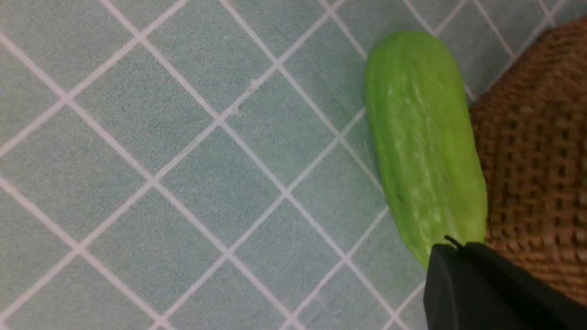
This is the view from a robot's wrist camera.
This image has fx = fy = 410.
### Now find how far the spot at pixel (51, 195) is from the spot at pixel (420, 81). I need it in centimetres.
17.0 cm or so.

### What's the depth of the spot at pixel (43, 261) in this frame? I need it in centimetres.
I'd estimate 16.7 cm.

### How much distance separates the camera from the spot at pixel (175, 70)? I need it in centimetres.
It's 18.8 cm away.

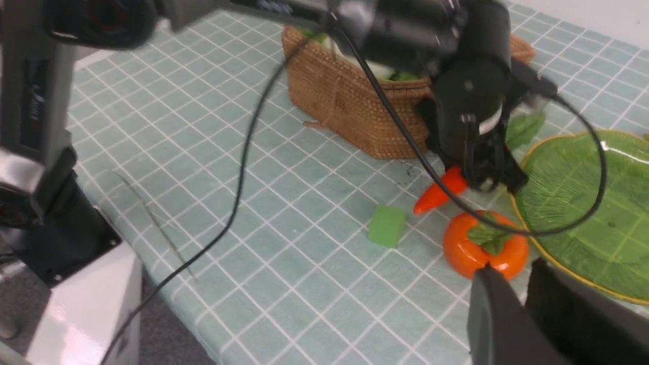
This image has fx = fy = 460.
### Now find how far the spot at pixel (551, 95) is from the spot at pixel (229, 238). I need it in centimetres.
39.4 cm or so.

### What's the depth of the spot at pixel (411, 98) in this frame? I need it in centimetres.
I'd estimate 53.8 cm.

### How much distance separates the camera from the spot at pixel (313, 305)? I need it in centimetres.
It's 51.1 cm away.

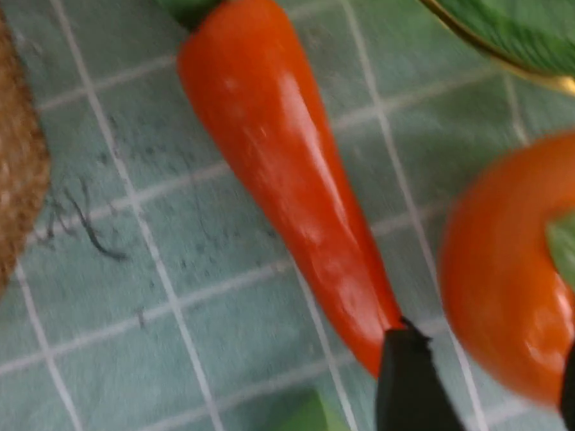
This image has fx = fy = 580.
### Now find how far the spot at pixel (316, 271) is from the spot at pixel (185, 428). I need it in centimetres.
8.3 cm or so.

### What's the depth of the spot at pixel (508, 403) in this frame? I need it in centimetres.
I'd estimate 23.6 cm.

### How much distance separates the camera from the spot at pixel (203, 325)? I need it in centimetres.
It's 21.9 cm away.

